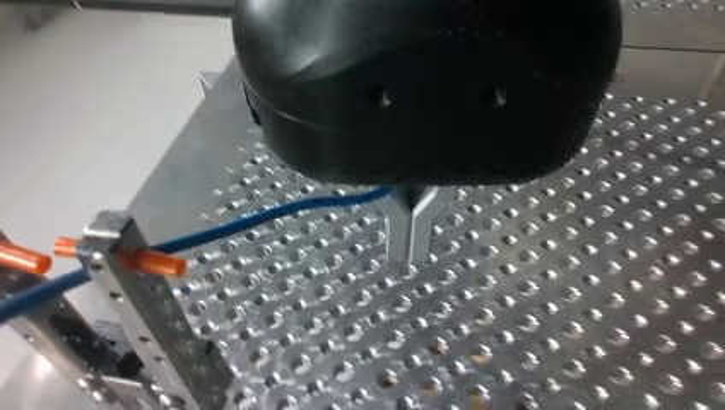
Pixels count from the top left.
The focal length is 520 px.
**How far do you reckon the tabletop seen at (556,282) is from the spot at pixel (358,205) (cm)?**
I'd say 11.7 centimeters.

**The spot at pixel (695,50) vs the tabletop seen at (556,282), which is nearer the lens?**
Closer: the tabletop seen at (556,282)

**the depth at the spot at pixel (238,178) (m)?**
Roughly 0.328 meters from the viewpoint.

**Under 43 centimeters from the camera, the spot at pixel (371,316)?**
yep

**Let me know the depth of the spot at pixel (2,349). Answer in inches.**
I'd say 10.1 inches.

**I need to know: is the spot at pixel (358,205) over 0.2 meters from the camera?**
yep

